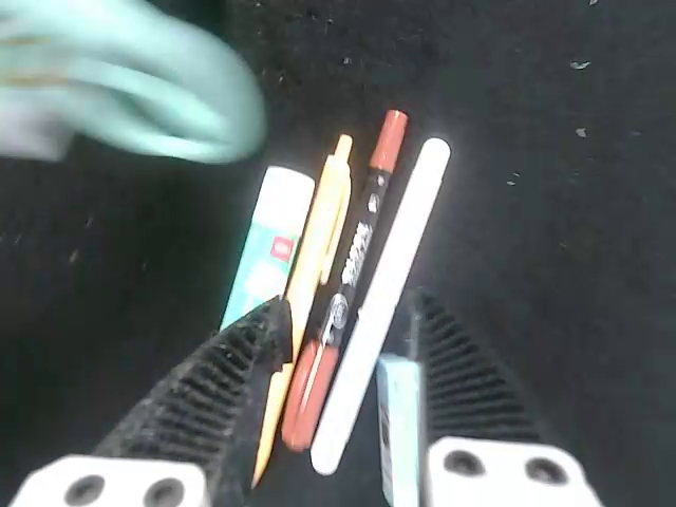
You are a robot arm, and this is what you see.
The depth of the surface at [168, 176] is 19 cm.
Measured in 3D, the distance from the surface at [571, 29] to the surface at [8, 125] is 23 cm.
When the surface at [164, 265] and the surface at [596, 138] are compared by camera distance, the farther is the surface at [596, 138].
Of the pair the surface at [571, 29] and the surface at [8, 125], the one farther out is the surface at [571, 29].
Judging by eye, the surface at [286, 21] is 19 cm from the camera.
The surface at [555, 353] is at a depth of 21 cm.
A straight line from the surface at [286, 21] to the surface at [168, 176] would be 8 cm long.
